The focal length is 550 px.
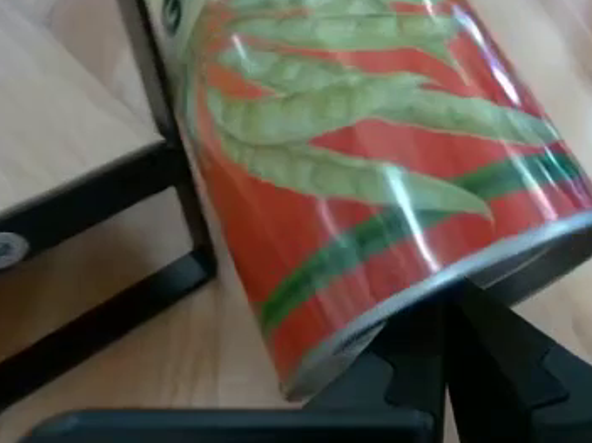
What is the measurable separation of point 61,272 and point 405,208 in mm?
106

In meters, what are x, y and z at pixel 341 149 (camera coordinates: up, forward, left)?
(0.011, 0.082, -0.007)

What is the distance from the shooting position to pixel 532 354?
0.223 feet

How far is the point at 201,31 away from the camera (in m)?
0.10

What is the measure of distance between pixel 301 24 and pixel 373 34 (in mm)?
12

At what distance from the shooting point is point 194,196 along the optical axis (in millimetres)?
128

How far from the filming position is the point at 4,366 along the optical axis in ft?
0.44

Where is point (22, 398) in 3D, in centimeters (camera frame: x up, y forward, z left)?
(-3.8, 13.0, 5.8)

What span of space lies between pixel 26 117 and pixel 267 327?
0.07 m

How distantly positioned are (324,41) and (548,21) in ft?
0.64

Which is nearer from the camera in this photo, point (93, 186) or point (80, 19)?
point (93, 186)

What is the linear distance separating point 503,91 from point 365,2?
2.7cm

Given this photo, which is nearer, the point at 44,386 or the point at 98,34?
the point at 44,386

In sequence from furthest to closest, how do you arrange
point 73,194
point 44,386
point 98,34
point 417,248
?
point 98,34 → point 44,386 → point 73,194 → point 417,248

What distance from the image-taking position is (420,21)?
87 millimetres

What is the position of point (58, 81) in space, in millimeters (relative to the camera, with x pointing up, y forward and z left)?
(31, 131, 52)

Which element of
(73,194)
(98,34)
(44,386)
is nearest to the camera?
(73,194)

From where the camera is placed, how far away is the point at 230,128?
0.305ft

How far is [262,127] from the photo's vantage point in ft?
0.29

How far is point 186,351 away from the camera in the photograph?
0.14 m

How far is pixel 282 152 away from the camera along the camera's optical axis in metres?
0.09

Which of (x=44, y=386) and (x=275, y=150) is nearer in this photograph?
(x=275, y=150)

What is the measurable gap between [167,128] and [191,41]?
0.02 meters
